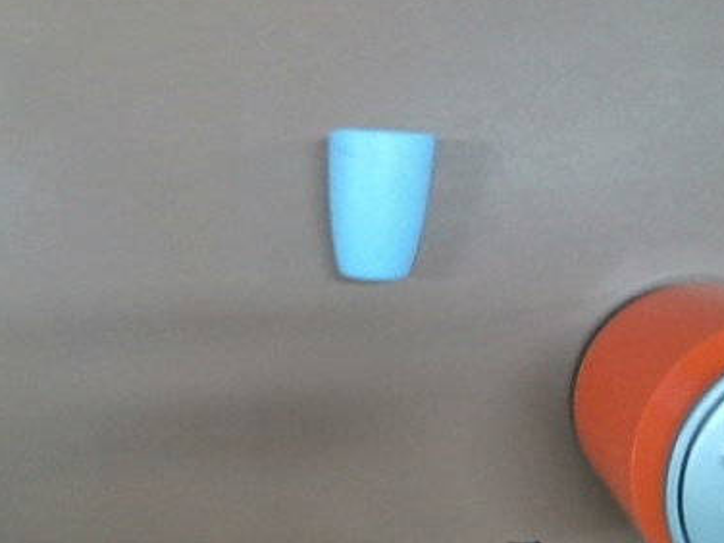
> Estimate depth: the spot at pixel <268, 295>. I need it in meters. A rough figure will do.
0.61 meters
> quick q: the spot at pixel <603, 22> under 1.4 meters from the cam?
Yes
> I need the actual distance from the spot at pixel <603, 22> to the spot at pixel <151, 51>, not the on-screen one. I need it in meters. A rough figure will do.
0.36 meters
